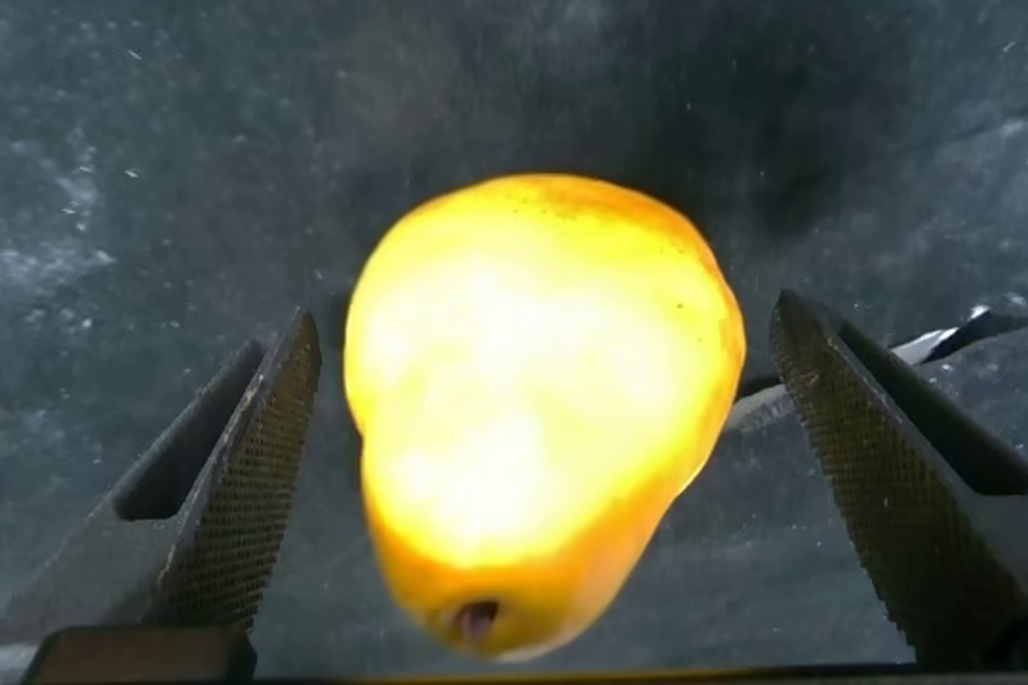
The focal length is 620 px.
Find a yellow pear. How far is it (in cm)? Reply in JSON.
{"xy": [535, 411], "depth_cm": 7.3}
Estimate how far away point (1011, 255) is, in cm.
14.5
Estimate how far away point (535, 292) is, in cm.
8.1
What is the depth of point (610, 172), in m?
0.128
